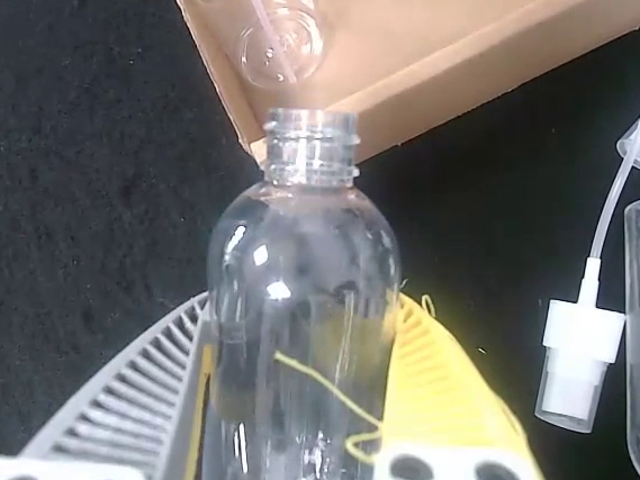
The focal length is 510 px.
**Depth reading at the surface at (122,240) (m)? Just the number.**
0.239

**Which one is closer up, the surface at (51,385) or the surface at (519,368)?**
surface at (519,368)

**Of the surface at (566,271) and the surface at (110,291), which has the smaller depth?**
surface at (566,271)

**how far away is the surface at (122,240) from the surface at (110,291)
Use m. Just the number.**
0.025

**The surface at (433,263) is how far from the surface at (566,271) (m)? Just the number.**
0.048

